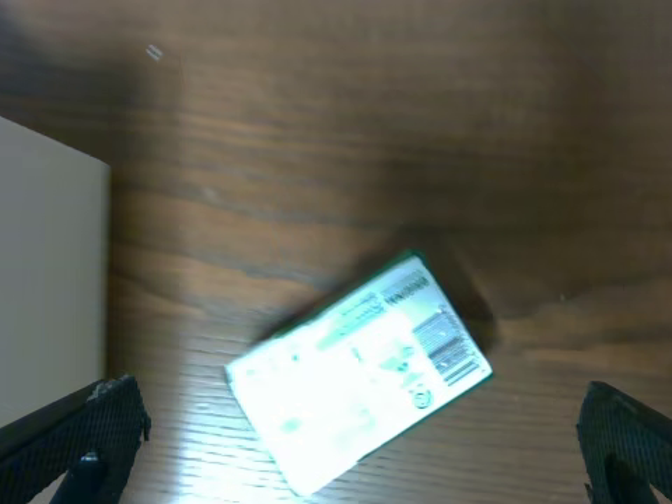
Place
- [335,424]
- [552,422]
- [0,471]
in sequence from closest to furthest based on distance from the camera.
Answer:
1. [0,471]
2. [335,424]
3. [552,422]

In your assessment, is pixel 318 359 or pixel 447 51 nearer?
pixel 318 359

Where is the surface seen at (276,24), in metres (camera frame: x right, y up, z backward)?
(-0.027, 0.104, -0.208)

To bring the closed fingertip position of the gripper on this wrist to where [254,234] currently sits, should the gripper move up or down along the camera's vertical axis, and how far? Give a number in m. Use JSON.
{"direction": "up", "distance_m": 0.042}

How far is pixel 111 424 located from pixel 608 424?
0.093 meters

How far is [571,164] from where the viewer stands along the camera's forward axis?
0.193 meters

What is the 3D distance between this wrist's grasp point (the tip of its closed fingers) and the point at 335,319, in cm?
7.2

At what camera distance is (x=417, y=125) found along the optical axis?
0.655ft

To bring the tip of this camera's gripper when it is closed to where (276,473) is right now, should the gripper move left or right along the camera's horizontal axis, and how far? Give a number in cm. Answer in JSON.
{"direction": "left", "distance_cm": 2.9}

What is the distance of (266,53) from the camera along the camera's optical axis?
20.8 cm

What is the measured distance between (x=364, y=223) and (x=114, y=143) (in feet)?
0.395

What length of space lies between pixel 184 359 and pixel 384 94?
0.481ft

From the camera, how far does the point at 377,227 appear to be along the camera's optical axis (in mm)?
198

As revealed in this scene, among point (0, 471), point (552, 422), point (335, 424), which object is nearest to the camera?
point (0, 471)

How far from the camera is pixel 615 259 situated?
0.188 metres

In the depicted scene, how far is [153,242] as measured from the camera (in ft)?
0.675

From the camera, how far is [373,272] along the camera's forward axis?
19.7 centimetres

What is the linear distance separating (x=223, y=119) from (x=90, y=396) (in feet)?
0.499

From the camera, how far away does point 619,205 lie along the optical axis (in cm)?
19.0

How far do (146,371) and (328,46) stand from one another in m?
0.166

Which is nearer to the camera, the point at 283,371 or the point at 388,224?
the point at 283,371

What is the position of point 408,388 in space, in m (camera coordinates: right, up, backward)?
(0.026, -0.049, -0.162)

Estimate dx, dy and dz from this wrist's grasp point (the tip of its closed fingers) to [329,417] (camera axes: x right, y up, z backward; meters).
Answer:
(-0.006, -0.025, -0.067)

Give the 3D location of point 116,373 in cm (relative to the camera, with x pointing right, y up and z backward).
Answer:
(-9.6, -5.3, -20.3)

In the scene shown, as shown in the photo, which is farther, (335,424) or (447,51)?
(447,51)

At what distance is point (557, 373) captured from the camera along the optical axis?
7.37 inches

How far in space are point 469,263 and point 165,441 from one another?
15.2 centimetres
